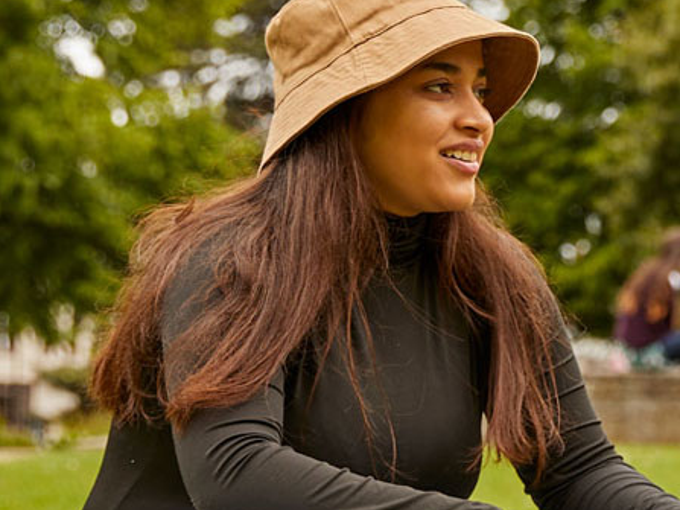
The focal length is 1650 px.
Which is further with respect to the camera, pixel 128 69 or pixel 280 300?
pixel 128 69

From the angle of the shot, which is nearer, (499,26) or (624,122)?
(499,26)

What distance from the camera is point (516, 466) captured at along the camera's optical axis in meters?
3.13

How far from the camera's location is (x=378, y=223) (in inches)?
119

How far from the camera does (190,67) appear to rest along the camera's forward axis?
40.2m

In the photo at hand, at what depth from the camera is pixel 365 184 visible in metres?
3.00

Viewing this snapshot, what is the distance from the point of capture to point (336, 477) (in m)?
2.70

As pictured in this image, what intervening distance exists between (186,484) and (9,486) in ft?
24.9

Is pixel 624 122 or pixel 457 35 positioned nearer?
pixel 457 35

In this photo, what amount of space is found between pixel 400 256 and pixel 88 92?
793 inches

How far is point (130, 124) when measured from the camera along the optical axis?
24.2 meters

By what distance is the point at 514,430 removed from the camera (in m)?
2.97

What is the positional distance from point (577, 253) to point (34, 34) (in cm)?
1070

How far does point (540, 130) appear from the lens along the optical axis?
2837 cm

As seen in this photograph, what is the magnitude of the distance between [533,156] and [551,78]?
78.1 inches

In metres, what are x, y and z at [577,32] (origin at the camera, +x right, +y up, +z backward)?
(3.95, 3.70, -27.42)

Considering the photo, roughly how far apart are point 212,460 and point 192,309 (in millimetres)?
261

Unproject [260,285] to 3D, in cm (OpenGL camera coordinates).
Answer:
(-14, -5, -284)

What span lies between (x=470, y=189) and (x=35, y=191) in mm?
18675

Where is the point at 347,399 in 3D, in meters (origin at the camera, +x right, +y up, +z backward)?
(0.01, -0.25, -2.91)

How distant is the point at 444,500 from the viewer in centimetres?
267
